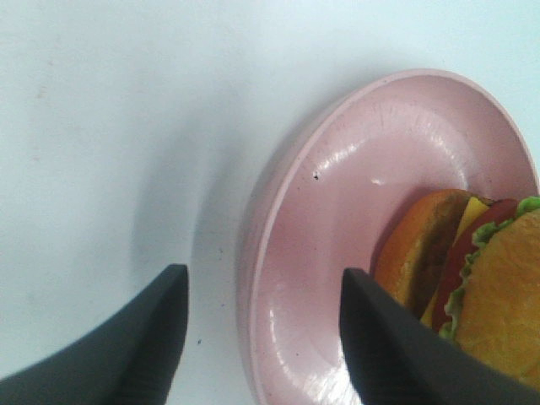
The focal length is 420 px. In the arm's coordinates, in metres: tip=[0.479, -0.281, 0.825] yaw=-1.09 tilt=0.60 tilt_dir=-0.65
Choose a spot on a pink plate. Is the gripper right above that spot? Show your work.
Pink plate: pixel (337, 185)
Where the gripper would land: (186, 246)
Error right in the picture ≈ 0.071 m
Error up in the picture ≈ 0.023 m
Picture right, in the arm's axes = (cos(yaw), sin(yaw)) = (cos(-1.09), sin(-1.09)) = (0.462, -0.887)
Picture up, in the arm's axes = (-sin(yaw), cos(yaw)) = (0.887, 0.462)
Move = error right × picture right + error up × picture up = 0.071 × (0.462, -0.887) + 0.023 × (0.887, 0.462) = (0.053, -0.052) m
Target = tip + move = (0.479, -0.281) + (0.053, -0.052) = (0.532, -0.333) m
Length of the move = √(0.053² + (-0.052)²) = 0.074 m
Lined up (within 0.02 m)? 0.074 ≥ 0.02, so no
